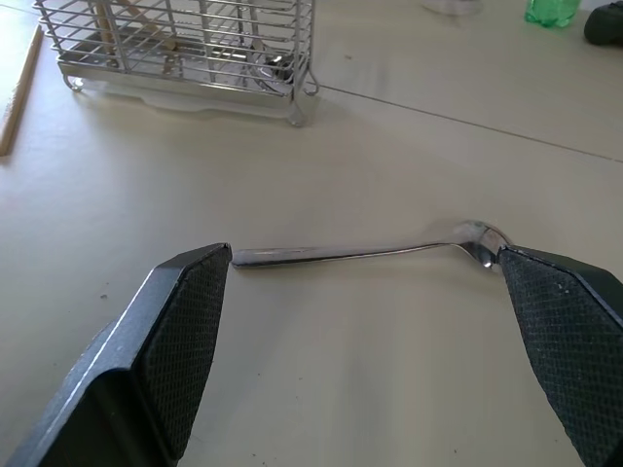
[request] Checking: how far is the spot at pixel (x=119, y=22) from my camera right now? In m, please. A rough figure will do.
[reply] It's roughly 0.32 m from the lens.
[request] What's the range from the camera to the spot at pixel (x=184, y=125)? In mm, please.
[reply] Around 306 mm.
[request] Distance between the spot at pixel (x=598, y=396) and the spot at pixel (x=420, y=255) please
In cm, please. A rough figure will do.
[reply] Best guess: 15 cm.
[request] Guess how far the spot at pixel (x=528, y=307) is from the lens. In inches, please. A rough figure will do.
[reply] Maybe 3 in.
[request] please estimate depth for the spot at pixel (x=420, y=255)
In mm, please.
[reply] About 218 mm.
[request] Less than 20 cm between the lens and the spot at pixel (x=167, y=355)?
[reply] yes
